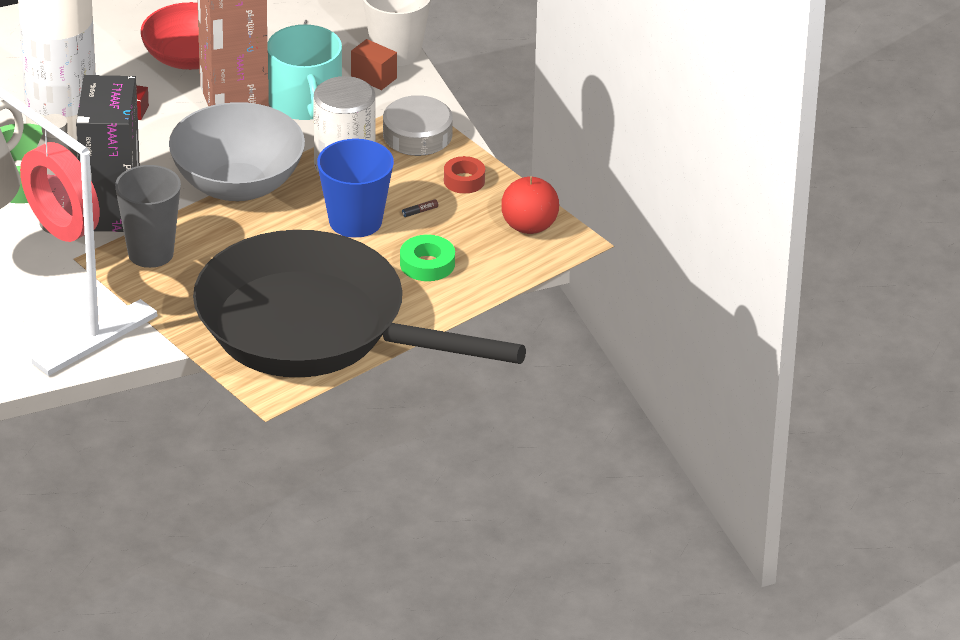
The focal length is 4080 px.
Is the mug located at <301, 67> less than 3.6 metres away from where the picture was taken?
Nope.
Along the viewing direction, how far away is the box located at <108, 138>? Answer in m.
4.75
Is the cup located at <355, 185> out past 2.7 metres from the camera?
Yep.
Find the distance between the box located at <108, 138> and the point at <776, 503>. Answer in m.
1.02
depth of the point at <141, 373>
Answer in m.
4.64
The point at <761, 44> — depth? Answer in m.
4.85
